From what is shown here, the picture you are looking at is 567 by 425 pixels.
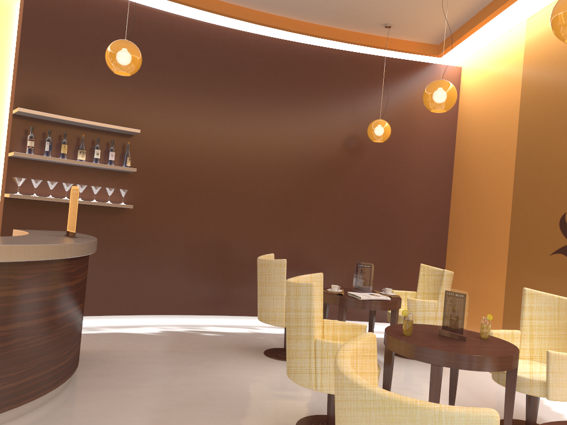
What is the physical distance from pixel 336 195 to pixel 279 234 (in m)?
0.95

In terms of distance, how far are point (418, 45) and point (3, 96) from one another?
5.30m

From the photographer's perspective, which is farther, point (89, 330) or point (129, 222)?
point (129, 222)

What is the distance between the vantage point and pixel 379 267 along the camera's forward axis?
6814 millimetres

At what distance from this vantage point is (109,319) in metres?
5.84

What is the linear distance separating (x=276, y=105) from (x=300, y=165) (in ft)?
2.82

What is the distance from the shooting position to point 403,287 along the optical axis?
6.86 meters

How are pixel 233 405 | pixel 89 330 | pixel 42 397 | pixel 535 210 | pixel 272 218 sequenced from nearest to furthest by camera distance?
pixel 42 397 → pixel 233 405 → pixel 535 210 → pixel 89 330 → pixel 272 218

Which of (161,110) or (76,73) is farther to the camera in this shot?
(161,110)

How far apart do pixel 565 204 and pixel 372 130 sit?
2.38 m

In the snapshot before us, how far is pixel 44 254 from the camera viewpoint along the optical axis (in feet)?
10.1

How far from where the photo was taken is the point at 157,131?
5957mm

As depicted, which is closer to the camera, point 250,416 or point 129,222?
point 250,416

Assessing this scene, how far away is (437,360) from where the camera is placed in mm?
2985

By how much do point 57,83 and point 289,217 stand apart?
3186mm

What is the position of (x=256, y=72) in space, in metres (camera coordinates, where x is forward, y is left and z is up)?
(6.43, 0.36, 1.83)

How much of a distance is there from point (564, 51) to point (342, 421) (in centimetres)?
483

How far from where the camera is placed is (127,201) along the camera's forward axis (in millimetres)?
5805

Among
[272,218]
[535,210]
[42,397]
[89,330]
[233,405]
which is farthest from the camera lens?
[272,218]

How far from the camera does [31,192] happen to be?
17.2ft

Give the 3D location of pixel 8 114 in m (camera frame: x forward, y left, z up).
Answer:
(5.75, 3.23, 1.14)

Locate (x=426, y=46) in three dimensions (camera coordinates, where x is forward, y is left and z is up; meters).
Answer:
(6.76, -1.96, 2.28)

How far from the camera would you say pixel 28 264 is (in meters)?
3.02
